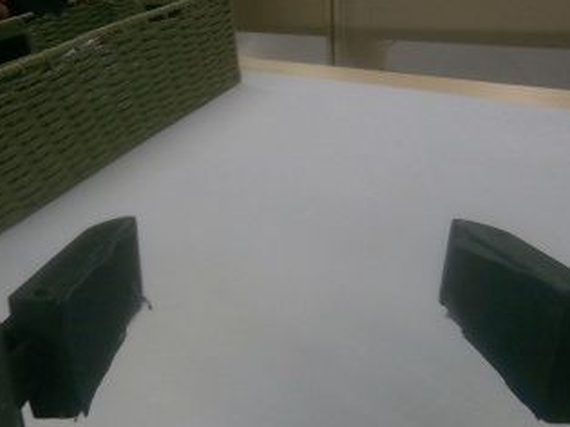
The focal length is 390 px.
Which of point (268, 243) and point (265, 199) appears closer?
point (268, 243)

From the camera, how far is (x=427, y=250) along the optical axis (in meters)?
0.265

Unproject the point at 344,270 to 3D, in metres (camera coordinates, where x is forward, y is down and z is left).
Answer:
(0.258, 0.037, -0.038)

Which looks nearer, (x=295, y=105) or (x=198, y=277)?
(x=198, y=277)

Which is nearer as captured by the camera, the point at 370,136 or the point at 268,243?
the point at 268,243

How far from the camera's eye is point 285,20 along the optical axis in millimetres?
1871

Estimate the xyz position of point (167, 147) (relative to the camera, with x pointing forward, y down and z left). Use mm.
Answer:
(410, -71, 126)

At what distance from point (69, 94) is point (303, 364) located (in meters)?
0.310

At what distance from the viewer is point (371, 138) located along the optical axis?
38.4 cm

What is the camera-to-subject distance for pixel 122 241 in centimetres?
8.1

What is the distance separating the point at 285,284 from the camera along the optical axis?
0.251 m

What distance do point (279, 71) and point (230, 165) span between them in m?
0.246

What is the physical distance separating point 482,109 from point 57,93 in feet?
1.334

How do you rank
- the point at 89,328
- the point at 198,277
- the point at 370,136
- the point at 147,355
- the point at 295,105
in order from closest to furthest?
the point at 89,328 < the point at 147,355 < the point at 198,277 < the point at 370,136 < the point at 295,105

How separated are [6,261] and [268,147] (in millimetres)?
248

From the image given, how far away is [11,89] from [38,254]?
13.6cm

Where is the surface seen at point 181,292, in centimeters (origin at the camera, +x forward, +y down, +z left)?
(25.3, 5.2, 6.8)

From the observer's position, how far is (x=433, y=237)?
0.274m

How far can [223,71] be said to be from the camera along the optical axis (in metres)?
0.499

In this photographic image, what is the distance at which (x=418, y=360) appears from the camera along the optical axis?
207 mm

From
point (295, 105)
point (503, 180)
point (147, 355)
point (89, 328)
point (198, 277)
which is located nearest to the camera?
point (89, 328)

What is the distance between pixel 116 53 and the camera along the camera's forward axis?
36.8 cm

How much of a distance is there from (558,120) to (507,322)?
1.244 ft
